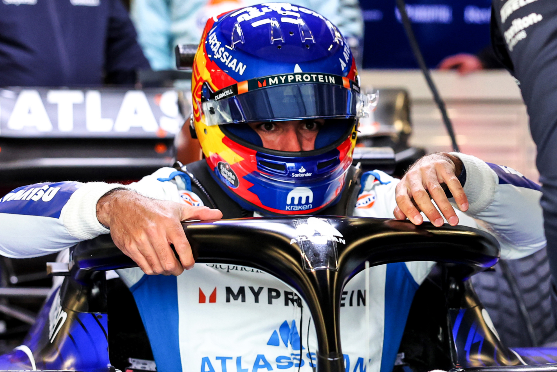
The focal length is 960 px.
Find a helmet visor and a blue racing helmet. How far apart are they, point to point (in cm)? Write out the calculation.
Helmet visor: at (288, 105), depth ≈ 131.9 cm
Blue racing helmet: at (277, 91), depth ≈ 132.0 cm
Difference across the image ≈ 2.5 cm
Depth difference = 132.0 - 131.9 = 0.1 cm
Straight-line distance = √(difference across the image² + depth difference²) = √(2.5² + 0.1²) = 2.5 cm
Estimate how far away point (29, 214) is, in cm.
119.9
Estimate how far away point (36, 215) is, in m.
1.189
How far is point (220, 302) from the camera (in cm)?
128.0
